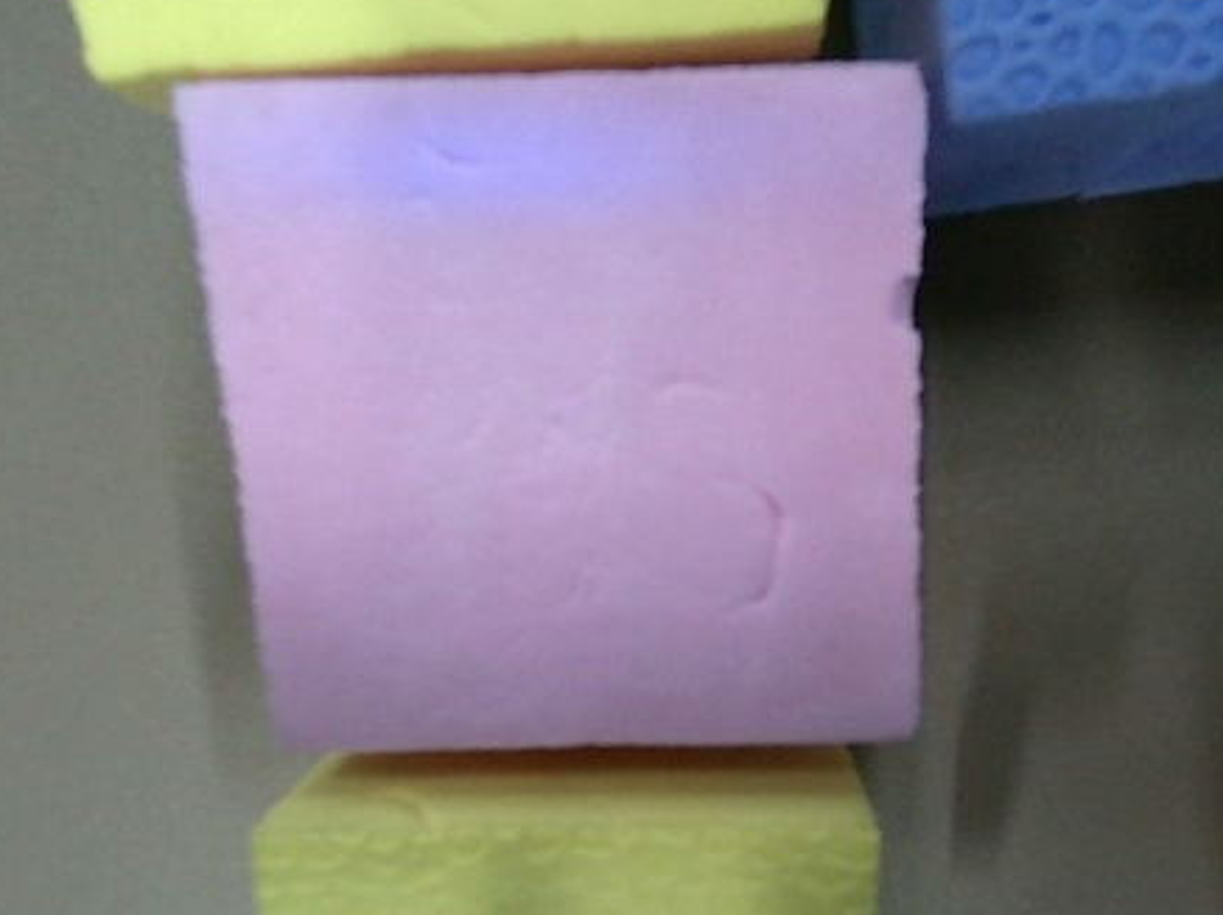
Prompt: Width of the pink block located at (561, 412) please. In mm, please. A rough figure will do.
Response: 61 mm

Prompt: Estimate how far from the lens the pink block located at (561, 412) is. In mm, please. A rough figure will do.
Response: 96 mm

